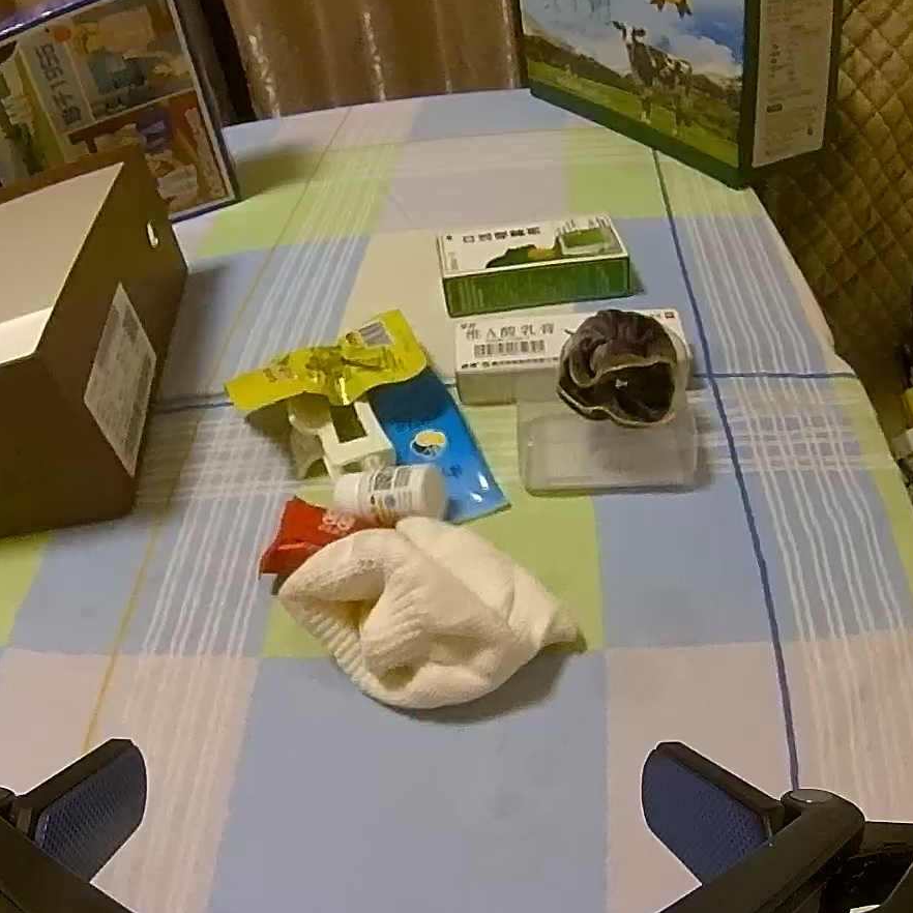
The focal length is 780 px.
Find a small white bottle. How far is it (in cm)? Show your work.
Location: (381, 494)
Edge pixels: (334, 502), (444, 488)
Apparent span = sqrt((444 - 334)^2 + (502 - 488)^2) = 111 px
Real span ≈ 5.2 cm
Distance = focal length * real span / apparent span = 780 * 5.2 / 111 = 36.5 cm
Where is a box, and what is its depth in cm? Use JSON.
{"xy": [685, 31], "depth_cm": 45.2}
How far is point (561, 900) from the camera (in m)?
0.256
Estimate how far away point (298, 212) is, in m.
0.592
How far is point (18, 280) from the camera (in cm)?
54.3
